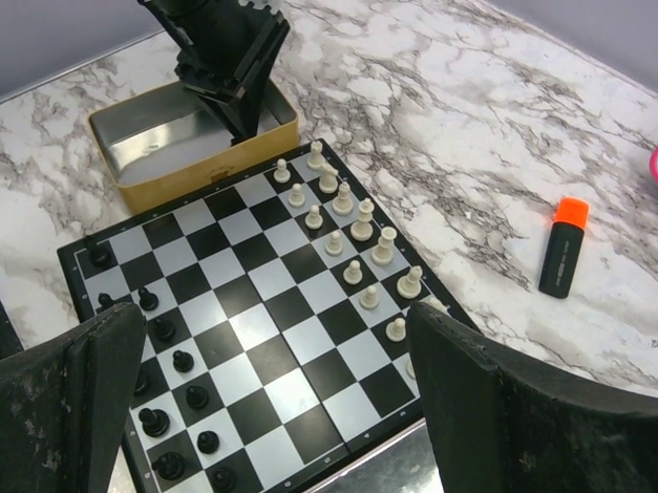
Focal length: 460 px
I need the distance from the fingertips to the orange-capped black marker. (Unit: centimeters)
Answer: 36.9 centimeters
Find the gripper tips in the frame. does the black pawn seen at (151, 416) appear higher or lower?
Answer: lower
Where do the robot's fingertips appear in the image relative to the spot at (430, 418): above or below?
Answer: above
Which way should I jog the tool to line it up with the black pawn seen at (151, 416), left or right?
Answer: left
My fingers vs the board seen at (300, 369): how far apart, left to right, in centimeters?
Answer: right 1.4 centimeters
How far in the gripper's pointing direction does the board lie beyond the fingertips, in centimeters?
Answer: 7.6 centimeters
